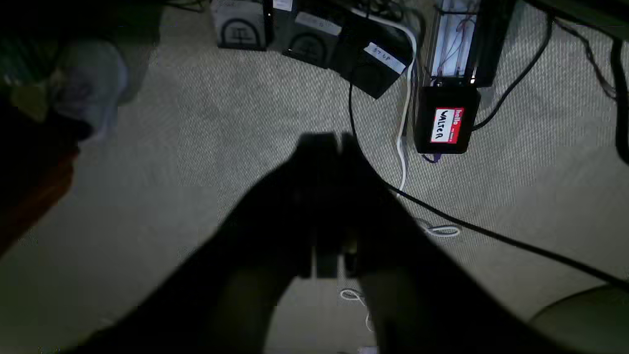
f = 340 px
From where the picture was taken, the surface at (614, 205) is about 29.5 cm away.
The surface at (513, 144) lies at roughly 27.9 cm from the camera.
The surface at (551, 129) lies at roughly 26.6 cm from the camera.
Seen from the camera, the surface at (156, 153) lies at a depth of 31.5 cm.
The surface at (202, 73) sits 26.5 cm from the camera.
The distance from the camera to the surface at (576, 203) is 29.9 cm.
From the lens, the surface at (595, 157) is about 27.3 cm away.
